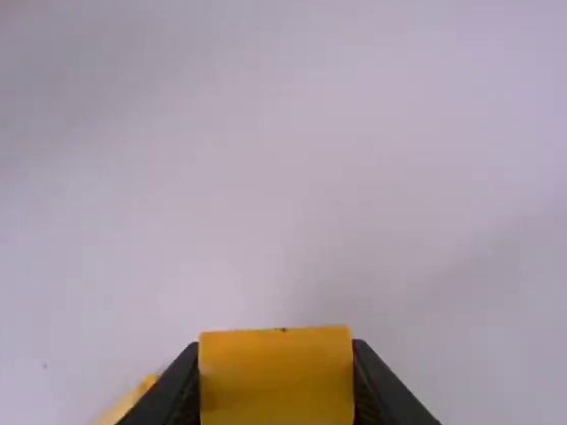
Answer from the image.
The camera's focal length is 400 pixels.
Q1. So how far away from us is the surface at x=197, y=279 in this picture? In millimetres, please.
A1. 221

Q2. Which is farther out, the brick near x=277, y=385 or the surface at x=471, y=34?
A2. surface at x=471, y=34

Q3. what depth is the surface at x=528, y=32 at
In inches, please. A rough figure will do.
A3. 9

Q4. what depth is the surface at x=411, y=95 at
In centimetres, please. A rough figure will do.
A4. 24

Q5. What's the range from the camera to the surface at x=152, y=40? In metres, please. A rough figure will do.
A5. 0.26

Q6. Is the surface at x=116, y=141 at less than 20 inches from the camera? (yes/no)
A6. yes

